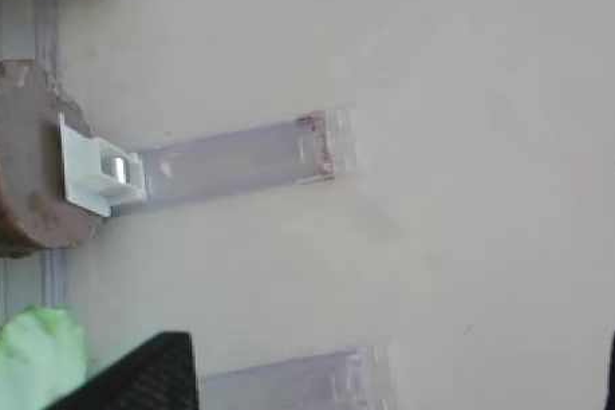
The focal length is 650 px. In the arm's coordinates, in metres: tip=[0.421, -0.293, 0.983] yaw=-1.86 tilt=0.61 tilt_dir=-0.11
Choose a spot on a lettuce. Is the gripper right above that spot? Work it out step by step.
Lettuce: pixel (24, 369)
Going straight down, the gripper lands at: (449, 382)
Offset right in the image ≈ -0.164 m
Offset up in the image ≈ 0.004 m
Image right, in the arm's axes = (cos(yaw), sin(yaw)) = (cos(-1.86), sin(-1.86)) = (-0.285, -0.958)
Image up, in the arm's axes = (-sin(yaw), cos(yaw)) = (0.958, -0.285)
Move = offset right × image right + offset up × image up = -0.164 × (-0.285, -0.958) + 0.004 × (0.958, -0.285) = (0.051, 0.156) m
Target = tip + move = (0.421, -0.293) + (0.051, 0.156) = (0.472, -0.137) m
Distance to move = √(0.051² + 0.156²) = 0.164 m
Lined up (within 0.02 m)? 0.164 ≥ 0.02, so no
